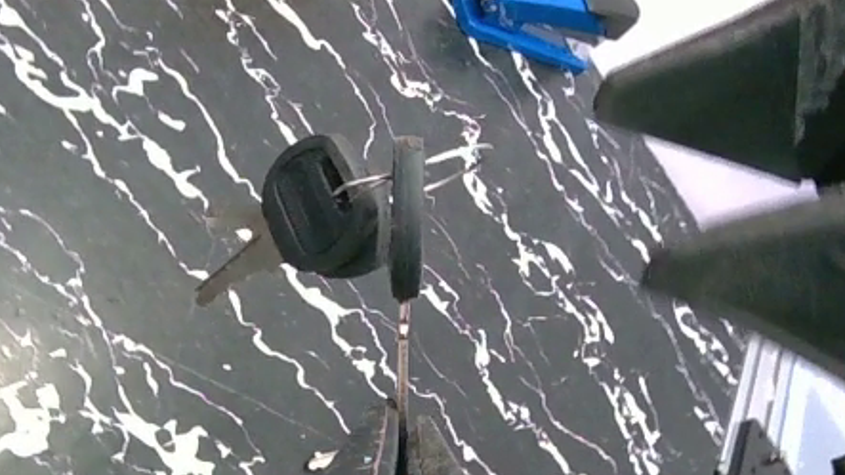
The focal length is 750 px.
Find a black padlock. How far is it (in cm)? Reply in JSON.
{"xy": [319, 218], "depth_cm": 15.7}
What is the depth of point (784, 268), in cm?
14.9
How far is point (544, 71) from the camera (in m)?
0.55
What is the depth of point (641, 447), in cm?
47.1
